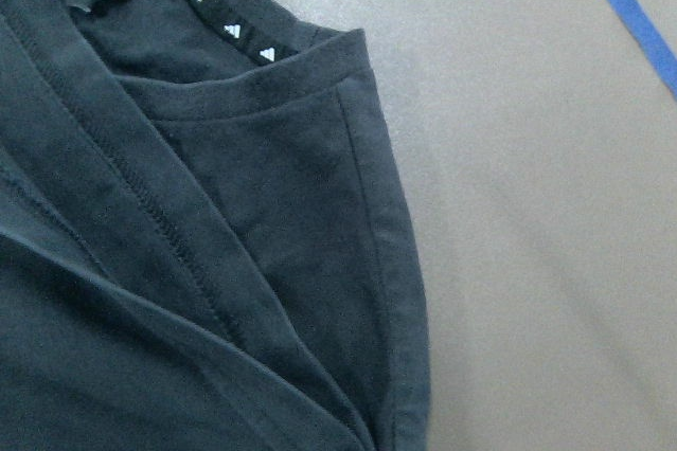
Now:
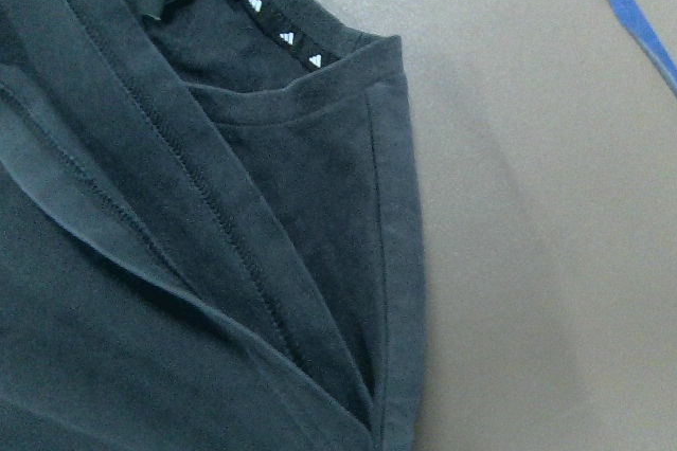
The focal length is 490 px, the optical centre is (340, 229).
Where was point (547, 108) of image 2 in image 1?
[610, 201]
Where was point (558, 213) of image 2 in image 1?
[629, 327]
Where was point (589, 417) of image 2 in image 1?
out of view
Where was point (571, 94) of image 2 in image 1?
[637, 187]
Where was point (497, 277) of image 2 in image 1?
[557, 405]
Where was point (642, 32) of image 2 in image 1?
out of view
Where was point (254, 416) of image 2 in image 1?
out of view
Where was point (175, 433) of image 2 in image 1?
out of view
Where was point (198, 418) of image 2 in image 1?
out of view
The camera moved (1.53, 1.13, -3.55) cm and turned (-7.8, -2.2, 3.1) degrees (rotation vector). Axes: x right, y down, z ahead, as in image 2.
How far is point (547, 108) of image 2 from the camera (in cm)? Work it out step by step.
Match in image 1: (610, 201)
Lens distortion: small
Without the rotation = (610, 201) rotated by (7.8, 2.2, -3.1) degrees = (637, 116)
Disparity in x = 637 - 547 = 90 px
Pixels from centre = 637 - 340 = 297 px
Depth = (focal length * move right - pixels from centre * move ahead) / disparity = (490 * 1.53 - 297 * (-3.55)) / 90 = (749.7 - (-1054.35)) / 90 = 1804.05 / 90 = 20.0 cm
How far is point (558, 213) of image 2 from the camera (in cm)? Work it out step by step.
Match in image 1: (629, 327)
Lens distortion: small
Without the rotation = (629, 327) rotated by (7.8, 2.2, -3.1) degrees = (653, 244)
Disparity in x = 653 - 558 = 95 px
Pixels from centre = 653 - 340 = 313 px
Depth = (focal length * move right - pixels from centre * move ahead) / disparity = (490 * 1.53 - 313 * (-3.55)) / 95 = (749.7 - (-1111.15)) / 95 = 1860.85 / 95 = 19.6 cm
